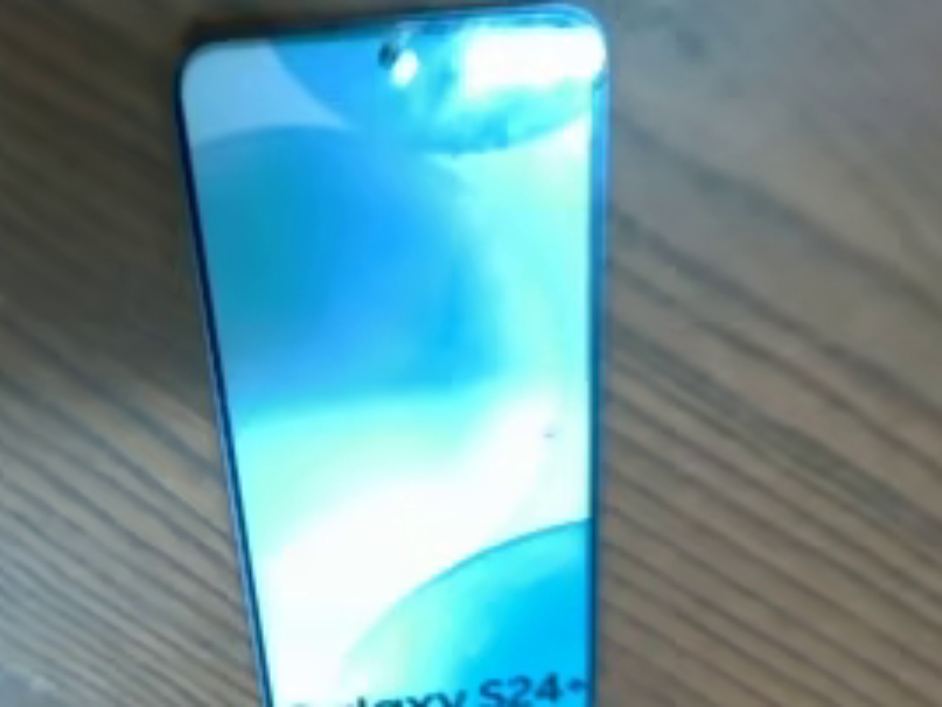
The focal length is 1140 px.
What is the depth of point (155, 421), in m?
0.228
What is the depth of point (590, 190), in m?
0.211
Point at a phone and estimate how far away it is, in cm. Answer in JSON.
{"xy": [393, 138], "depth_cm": 20.1}
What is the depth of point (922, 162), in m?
0.229
